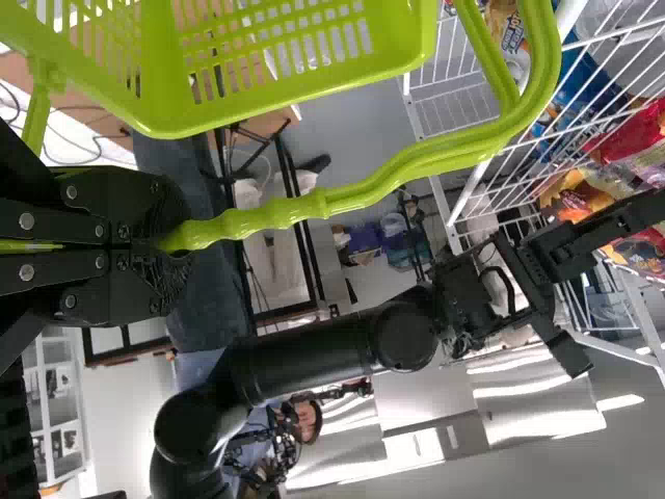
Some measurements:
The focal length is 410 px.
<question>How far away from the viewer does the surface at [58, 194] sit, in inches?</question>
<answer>Around 5.2 inches.</answer>
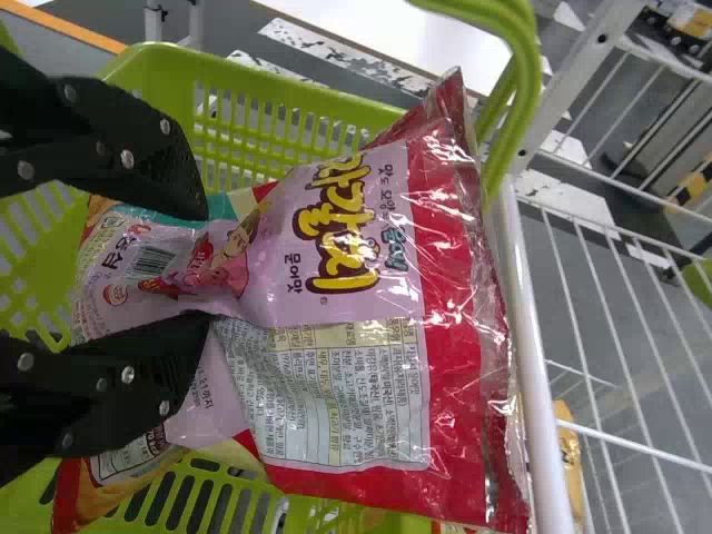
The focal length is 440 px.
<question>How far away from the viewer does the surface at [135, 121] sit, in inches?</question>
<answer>Around 5.1 inches.</answer>
